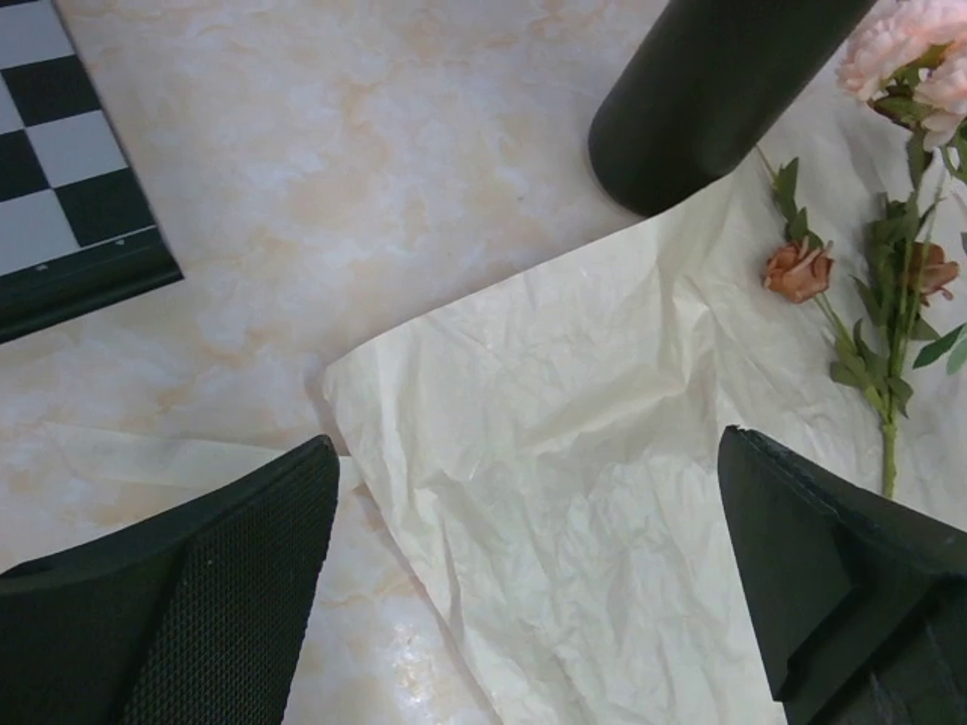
What's the sideways direction that gets the gripper in line with the brown rose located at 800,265?
(A) left
(B) right

B

Would a 13 cm advance along the gripper axis move the fingertips beyond the level of the brown rose?
(A) No
(B) Yes

A

Along the horizontal axis of the image, is the brown rose left or right of the paper located at 537,408?
(A) left
(B) right

B

Moving the paper located at 537,408 toward the brown rose: up or down, as seen in the picture?
(A) up
(B) down

A

